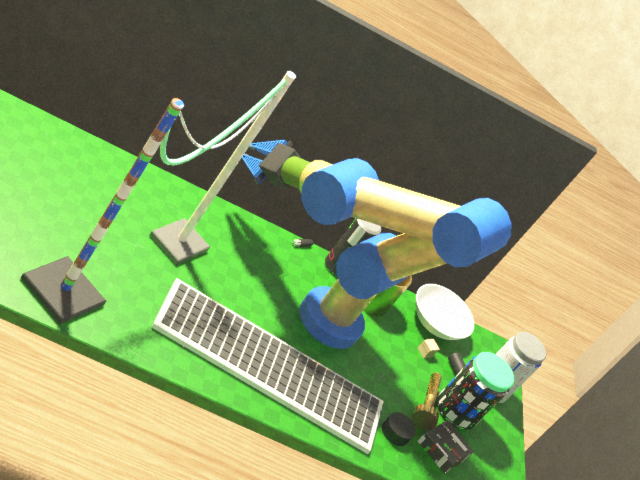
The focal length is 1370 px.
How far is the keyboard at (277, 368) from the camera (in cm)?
240.0
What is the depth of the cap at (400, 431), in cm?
238.6
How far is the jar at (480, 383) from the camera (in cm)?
253.7
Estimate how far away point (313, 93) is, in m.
2.903
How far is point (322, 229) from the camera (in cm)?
313.5
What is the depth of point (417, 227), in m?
2.312
